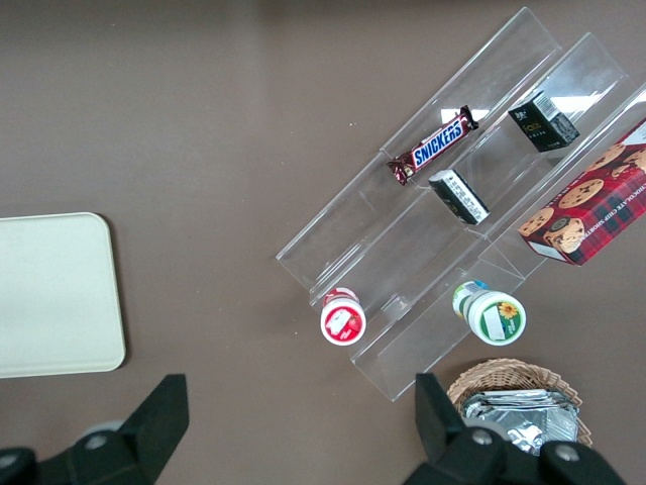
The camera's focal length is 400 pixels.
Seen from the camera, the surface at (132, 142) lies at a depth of 60.2 centimetres.
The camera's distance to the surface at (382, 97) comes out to 59.0 centimetres.
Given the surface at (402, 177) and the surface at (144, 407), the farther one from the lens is the surface at (402, 177).
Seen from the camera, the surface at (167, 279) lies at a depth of 62.2 centimetres.
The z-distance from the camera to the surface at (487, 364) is 60.2 centimetres.
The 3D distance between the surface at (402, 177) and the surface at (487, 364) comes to 31.2 centimetres.
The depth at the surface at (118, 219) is 61.4 centimetres.
